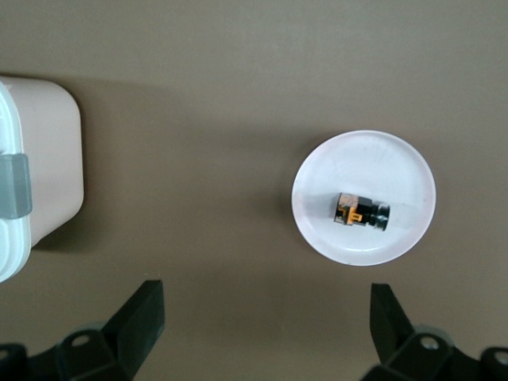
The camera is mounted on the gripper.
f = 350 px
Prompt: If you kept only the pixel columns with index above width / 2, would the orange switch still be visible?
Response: Yes.

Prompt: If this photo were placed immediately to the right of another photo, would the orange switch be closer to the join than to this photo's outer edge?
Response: No.

